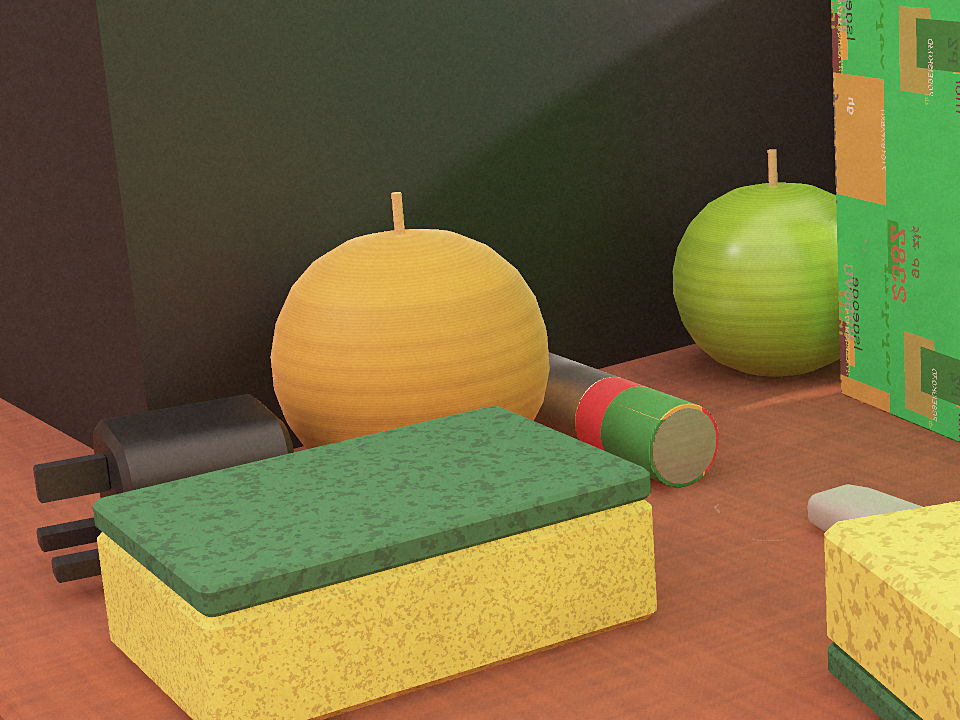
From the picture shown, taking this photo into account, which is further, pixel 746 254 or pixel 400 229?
pixel 746 254

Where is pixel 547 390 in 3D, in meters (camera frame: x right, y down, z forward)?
(0.018, 0.008, 0.494)

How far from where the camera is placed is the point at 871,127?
48.9 centimetres

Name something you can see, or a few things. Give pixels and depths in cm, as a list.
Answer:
- sponge (374,565): 34.7 cm

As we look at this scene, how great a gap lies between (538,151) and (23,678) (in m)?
0.233

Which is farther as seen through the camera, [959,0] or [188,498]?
[959,0]

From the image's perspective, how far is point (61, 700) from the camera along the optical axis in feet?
1.206

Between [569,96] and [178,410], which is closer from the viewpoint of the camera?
[178,410]

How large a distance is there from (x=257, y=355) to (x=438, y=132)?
8.1 centimetres

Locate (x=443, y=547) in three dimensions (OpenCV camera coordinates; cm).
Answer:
(-0.7, 3.5, 35.4)

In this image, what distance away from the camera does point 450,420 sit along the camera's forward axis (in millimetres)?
419

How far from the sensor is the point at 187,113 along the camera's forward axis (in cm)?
48.0

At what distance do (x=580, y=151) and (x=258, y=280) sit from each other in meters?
0.110

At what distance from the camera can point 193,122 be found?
481mm

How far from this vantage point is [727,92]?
579 millimetres

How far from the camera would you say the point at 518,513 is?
0.361 metres

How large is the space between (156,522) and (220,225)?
0.140 metres

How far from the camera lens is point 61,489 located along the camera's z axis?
42.3 centimetres
